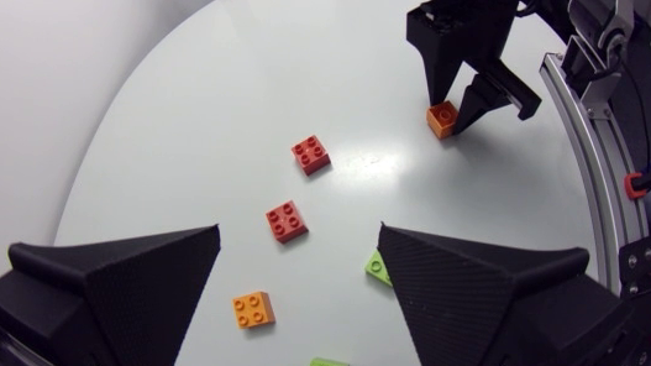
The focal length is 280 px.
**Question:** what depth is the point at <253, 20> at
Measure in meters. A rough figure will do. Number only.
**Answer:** 0.51

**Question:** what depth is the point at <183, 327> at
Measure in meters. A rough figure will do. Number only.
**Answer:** 0.08

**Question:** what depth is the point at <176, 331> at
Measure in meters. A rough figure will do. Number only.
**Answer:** 0.07

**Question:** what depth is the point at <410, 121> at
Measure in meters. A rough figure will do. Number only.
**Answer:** 0.32

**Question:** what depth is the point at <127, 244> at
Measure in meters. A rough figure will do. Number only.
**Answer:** 0.06

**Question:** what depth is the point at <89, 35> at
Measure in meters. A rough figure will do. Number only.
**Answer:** 0.42

